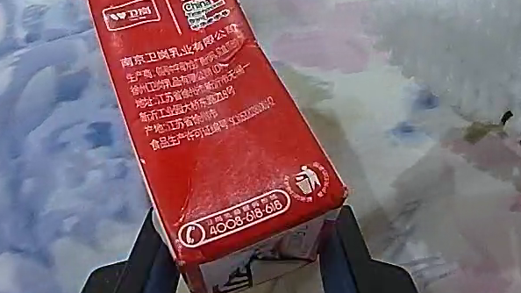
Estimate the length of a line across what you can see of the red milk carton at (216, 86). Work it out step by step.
Real size ≈ 2.9 cm
Edges: (129, 131), (268, 61)
Apparent size = √((268 − 129)² + (131 − 61)²) = 156 px
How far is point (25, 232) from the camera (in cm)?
16.0
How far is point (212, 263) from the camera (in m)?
0.087
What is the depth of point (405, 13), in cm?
15.7
